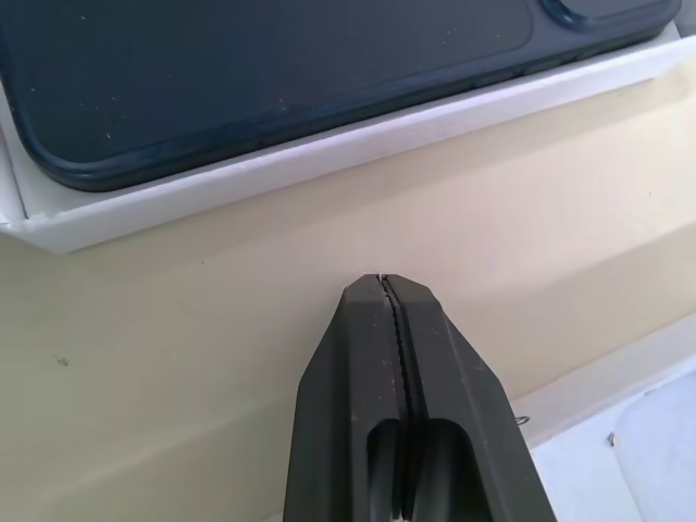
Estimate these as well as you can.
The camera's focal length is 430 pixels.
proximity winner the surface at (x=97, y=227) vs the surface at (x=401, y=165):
The surface at (x=97, y=227)
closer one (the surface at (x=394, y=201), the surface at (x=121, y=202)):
The surface at (x=121, y=202)
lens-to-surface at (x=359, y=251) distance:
104 millimeters
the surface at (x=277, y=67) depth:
89 millimeters
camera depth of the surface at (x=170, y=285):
95 millimeters
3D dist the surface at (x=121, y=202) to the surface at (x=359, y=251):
52 millimeters
